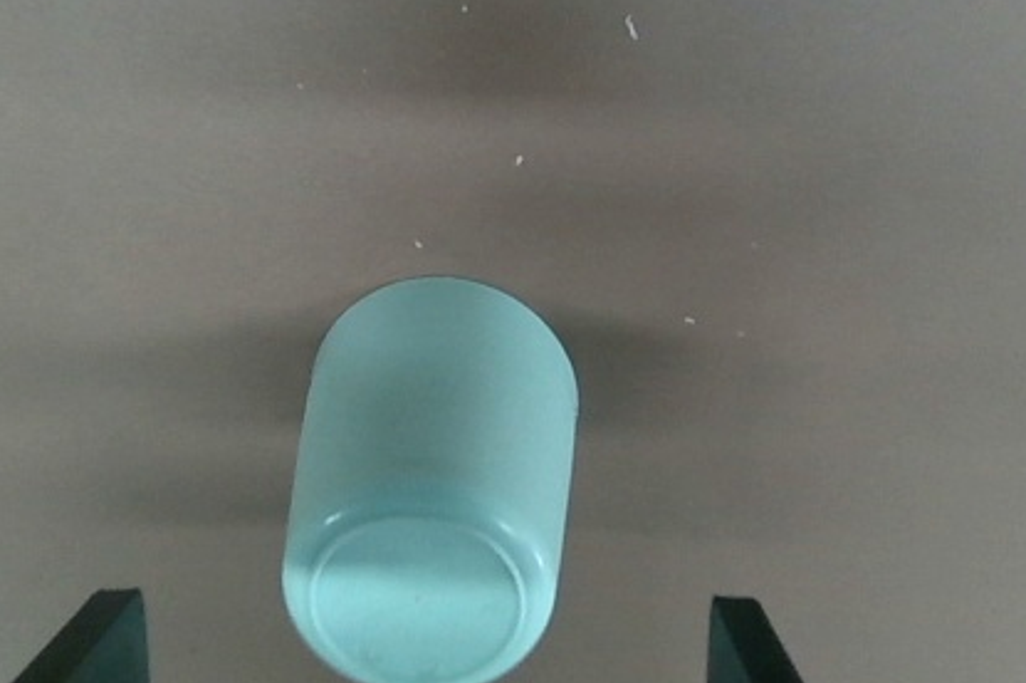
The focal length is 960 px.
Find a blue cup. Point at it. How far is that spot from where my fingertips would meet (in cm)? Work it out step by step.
Where the fingertips would meet: at (437, 619), depth ≈ 16.4 cm
Blue cup: at (421, 577), depth ≈ 18.7 cm
Ahead = object depth − fingertip depth = 18.7 − 16.4 = 2.3 cm
Right of the fingertips ≈ -0.5 cm
Down from the fingertips ≈ 0.0 cm
Straight-line distance = √(ahead² + right² + down²) = √(2.3² + (-0.5)² + 0.0²) = 2.4 cm
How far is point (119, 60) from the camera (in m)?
0.232
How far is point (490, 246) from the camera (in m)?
0.250
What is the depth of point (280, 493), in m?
0.280
